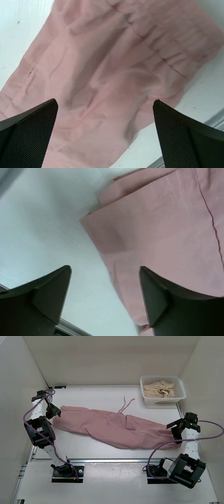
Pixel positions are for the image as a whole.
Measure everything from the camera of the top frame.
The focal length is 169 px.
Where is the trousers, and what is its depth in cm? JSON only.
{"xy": [103, 85], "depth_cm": 24.4}
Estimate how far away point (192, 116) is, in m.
0.231
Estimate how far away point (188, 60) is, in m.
0.188
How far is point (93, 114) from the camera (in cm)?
27.5
